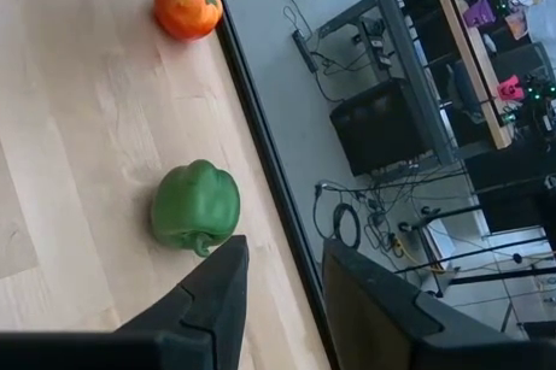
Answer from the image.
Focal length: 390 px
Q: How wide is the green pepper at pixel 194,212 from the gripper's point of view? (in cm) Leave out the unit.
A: 7.9
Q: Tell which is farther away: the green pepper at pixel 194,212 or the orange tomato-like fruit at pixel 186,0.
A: orange tomato-like fruit
